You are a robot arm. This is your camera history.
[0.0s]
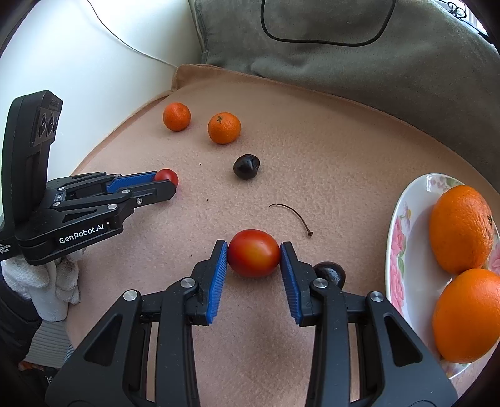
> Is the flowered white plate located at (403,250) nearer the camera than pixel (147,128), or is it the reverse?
The flowered white plate located at (403,250).
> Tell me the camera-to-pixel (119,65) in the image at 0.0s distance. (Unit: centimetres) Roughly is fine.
22 cm.
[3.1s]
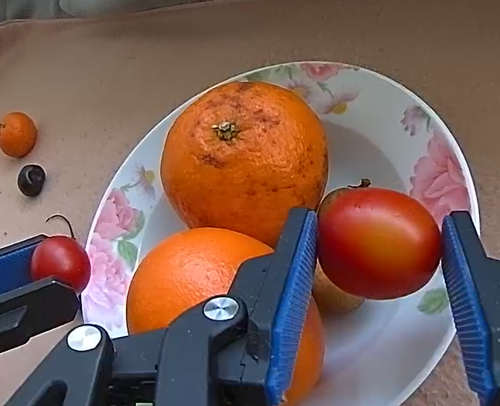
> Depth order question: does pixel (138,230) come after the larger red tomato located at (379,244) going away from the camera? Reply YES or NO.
YES.
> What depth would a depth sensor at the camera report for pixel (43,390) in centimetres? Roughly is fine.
7 cm.
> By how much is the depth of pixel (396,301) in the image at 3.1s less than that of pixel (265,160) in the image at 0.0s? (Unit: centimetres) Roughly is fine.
3 cm.
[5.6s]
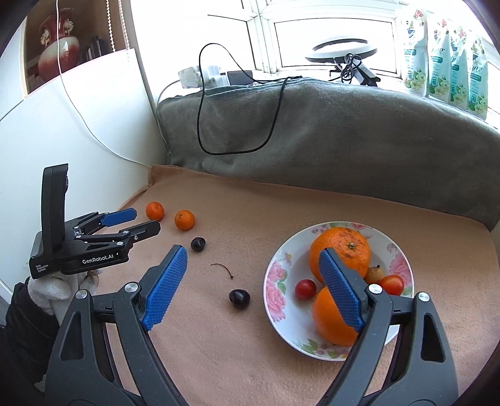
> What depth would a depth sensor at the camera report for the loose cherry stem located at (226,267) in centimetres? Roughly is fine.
26 cm.
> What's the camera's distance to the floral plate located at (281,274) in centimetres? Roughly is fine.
21 cm.
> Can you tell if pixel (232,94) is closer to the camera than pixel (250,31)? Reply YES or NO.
YES.
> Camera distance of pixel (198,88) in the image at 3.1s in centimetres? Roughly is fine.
29 cm.
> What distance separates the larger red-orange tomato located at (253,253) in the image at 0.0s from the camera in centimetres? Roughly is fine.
11 cm.
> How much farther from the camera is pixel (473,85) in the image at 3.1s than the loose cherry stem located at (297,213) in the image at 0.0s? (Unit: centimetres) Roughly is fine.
4 cm.
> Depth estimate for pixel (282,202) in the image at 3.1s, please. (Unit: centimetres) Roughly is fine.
17 cm.
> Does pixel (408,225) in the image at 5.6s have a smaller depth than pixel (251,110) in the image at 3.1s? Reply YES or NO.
NO.
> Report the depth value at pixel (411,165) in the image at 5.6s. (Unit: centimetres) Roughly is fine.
21 cm.
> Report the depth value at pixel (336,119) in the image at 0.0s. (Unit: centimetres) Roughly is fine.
21 cm.
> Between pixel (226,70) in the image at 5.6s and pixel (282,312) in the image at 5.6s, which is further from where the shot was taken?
Pixel (226,70) in the image at 5.6s.
